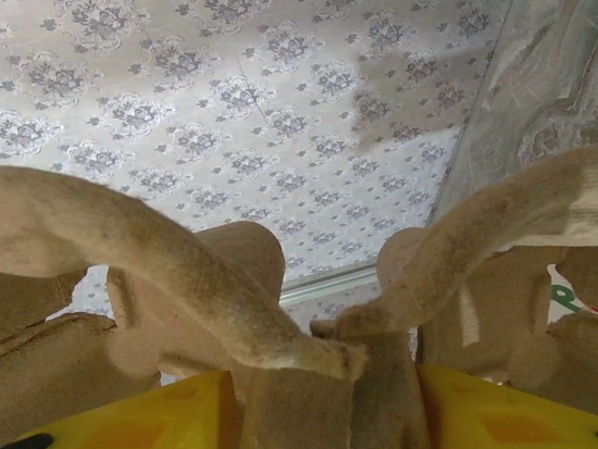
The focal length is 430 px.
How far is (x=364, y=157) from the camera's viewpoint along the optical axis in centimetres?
70.1

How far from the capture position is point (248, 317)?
72mm

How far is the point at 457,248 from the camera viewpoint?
2.90 inches

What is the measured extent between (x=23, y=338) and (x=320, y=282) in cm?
84.2

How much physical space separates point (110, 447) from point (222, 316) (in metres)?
0.03

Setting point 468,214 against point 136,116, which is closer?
point 468,214

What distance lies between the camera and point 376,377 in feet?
0.25

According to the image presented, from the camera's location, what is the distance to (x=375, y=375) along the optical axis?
3.00 inches

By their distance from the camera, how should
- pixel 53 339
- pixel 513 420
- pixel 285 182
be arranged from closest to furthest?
pixel 513 420 < pixel 53 339 < pixel 285 182

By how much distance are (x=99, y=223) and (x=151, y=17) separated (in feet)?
1.49

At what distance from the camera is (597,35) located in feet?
1.40

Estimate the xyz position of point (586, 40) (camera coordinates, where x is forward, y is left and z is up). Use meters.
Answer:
(0.440, -0.309, 0.198)

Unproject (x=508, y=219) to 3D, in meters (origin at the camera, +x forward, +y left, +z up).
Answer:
(0.075, -0.038, 0.001)

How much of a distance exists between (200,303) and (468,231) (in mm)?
48

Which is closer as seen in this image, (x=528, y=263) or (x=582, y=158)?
(x=582, y=158)

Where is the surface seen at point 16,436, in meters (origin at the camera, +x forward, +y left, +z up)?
(0.105, 0.068, -0.051)

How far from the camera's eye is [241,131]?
23.30 inches

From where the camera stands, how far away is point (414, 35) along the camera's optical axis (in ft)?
1.81

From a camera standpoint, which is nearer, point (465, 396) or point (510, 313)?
point (465, 396)

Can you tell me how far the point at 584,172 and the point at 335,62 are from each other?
0.52m

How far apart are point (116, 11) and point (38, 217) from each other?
17.64 inches

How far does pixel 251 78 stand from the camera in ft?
1.76

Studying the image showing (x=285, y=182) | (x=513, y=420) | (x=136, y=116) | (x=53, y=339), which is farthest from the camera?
(x=285, y=182)
